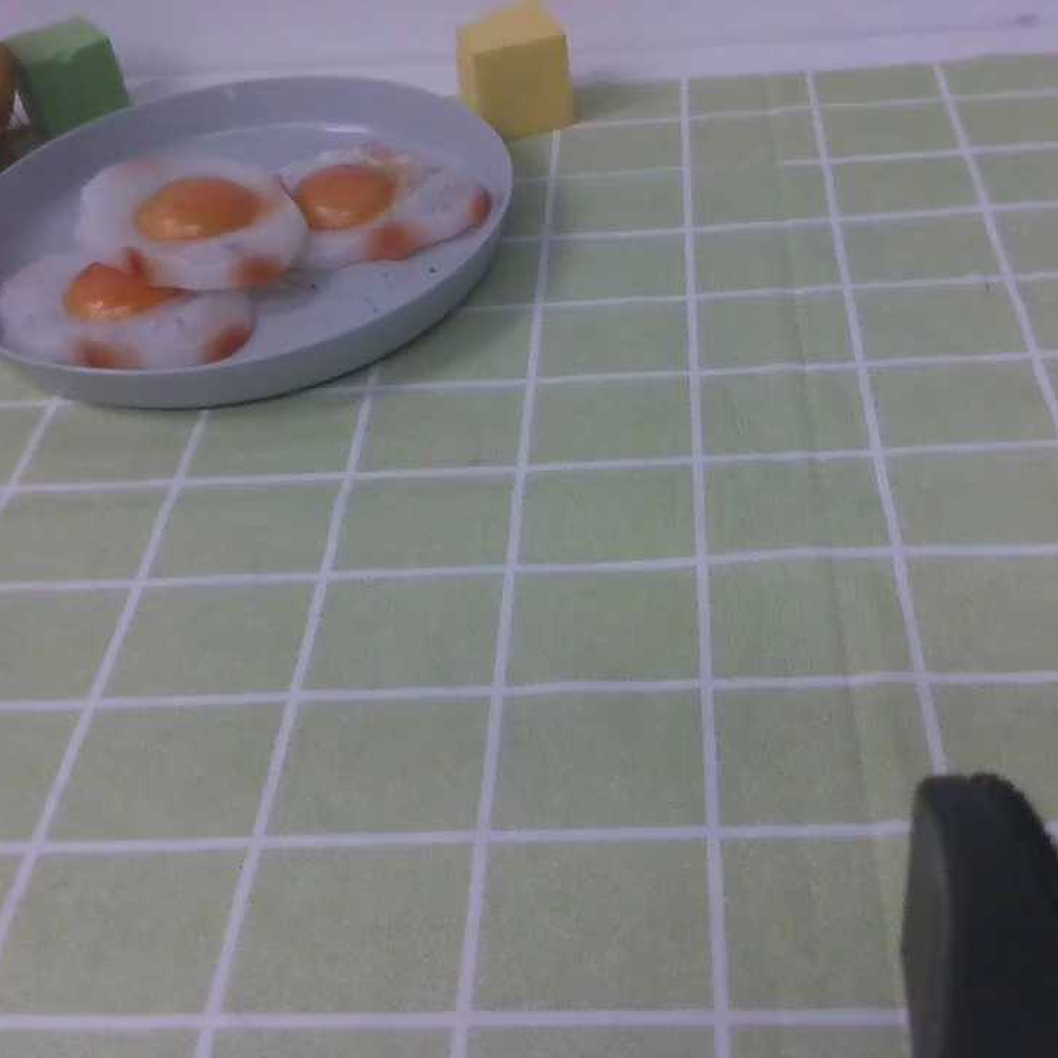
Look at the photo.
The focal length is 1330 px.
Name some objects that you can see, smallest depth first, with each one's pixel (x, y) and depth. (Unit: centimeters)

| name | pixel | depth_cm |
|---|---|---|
| fried egg | [187, 224] | 43.6 |
| fried egg | [371, 202] | 46.2 |
| yellow block | [513, 60] | 48.8 |
| green block | [69, 75] | 51.8 |

